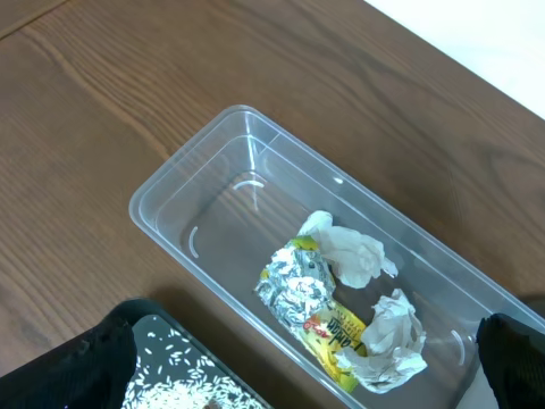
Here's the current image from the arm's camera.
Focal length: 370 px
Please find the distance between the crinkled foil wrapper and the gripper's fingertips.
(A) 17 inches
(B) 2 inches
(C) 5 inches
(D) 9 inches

(D)

